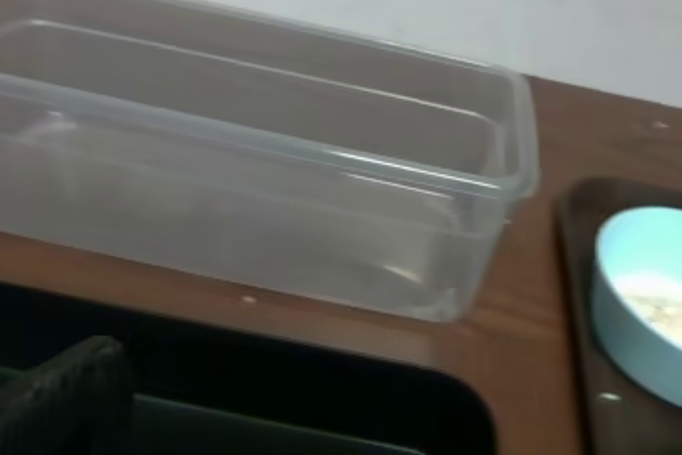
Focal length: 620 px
Does the small pale-blue bowl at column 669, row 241 lie left or right of the jaws? Use a full sentence.

With respect to the fingers, the small pale-blue bowl is located on the right.

So how far away from us is the small pale-blue bowl in this picture, in centimetres? Use a full sentence.

The distance between the lens and the small pale-blue bowl is 36.9 centimeters.

